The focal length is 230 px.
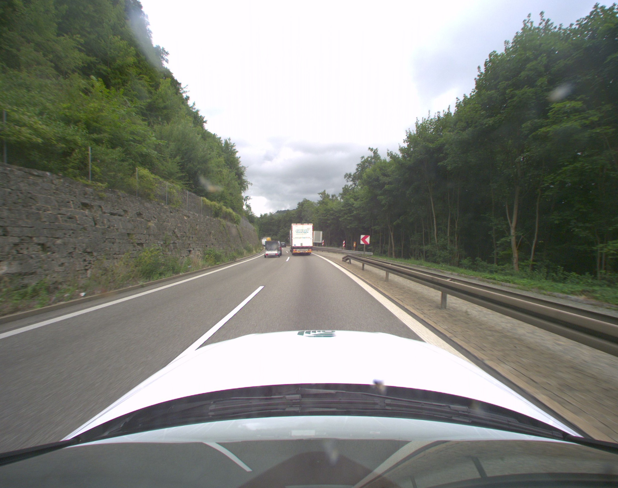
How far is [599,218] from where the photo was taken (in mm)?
10824

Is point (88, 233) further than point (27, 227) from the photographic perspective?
Yes

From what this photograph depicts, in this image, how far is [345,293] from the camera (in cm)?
690

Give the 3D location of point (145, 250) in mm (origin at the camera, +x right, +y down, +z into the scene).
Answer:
(-7327, 321, 10104)

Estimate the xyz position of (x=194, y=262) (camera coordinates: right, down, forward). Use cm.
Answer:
(-747, 122, 1459)

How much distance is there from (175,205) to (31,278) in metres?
9.89

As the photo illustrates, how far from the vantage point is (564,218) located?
12.7m

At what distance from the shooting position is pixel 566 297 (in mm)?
8794

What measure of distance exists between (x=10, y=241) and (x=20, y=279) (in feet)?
3.34

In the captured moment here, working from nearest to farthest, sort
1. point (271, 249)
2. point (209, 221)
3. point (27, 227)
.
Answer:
point (27, 227) < point (209, 221) < point (271, 249)

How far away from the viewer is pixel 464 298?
14.6ft

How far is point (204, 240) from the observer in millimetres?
17198

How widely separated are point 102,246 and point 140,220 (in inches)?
107

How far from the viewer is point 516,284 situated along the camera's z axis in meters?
11.0

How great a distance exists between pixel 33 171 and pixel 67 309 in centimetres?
447

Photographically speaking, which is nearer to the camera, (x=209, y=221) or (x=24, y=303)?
(x=24, y=303)

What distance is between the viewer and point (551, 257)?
540 inches

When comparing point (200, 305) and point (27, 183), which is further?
point (27, 183)

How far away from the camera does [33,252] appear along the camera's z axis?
20.8 feet

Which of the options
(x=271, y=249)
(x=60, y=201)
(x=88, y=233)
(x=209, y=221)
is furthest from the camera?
(x=271, y=249)

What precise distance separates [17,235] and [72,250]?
1.35 m

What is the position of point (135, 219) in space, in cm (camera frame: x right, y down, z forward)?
(-809, -102, 1049)

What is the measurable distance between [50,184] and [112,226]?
7.39ft
